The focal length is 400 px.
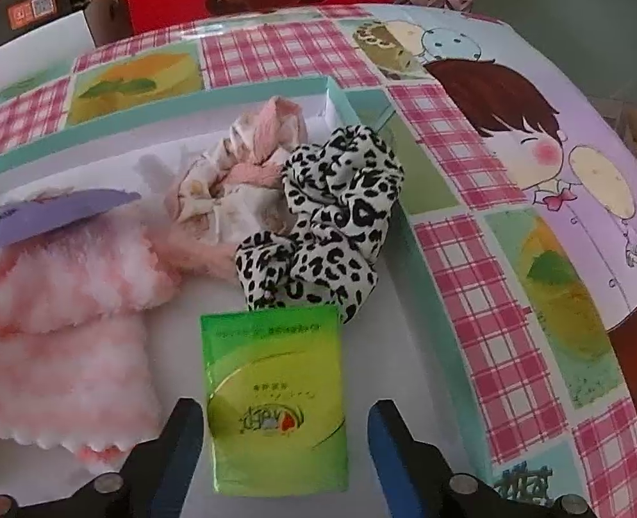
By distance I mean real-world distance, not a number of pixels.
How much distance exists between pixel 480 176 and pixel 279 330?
0.17m

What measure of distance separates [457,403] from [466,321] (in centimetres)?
4.9

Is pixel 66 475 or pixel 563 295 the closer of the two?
pixel 66 475

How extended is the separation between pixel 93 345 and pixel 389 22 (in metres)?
0.37

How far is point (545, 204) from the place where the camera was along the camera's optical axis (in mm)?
212

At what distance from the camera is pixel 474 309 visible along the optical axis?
0.18 m

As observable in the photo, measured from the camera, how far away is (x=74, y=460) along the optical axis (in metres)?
0.13

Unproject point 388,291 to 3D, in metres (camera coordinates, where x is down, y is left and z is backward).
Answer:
(0.014, -0.032, -0.176)

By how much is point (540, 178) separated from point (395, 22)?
0.721 ft

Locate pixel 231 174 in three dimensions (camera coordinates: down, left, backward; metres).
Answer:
(-0.041, 0.041, -0.182)

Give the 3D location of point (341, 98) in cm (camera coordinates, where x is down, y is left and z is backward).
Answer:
(-9.1, -1.5, -21.1)

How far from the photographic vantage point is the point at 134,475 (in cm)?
7.0

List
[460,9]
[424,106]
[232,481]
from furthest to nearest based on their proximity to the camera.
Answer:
[460,9] > [424,106] > [232,481]

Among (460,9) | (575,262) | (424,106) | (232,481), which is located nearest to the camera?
(232,481)

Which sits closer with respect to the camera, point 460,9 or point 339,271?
point 339,271

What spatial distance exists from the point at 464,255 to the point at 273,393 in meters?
0.12

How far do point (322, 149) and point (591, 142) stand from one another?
9.19 inches

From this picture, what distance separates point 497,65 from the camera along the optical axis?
0.970 ft

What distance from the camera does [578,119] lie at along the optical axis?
0.861 ft

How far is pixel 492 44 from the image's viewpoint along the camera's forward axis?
32.2 cm

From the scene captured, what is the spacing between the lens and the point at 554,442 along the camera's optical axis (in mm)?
141

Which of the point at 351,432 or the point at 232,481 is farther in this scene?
the point at 351,432

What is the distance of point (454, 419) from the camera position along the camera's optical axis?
5.72 inches
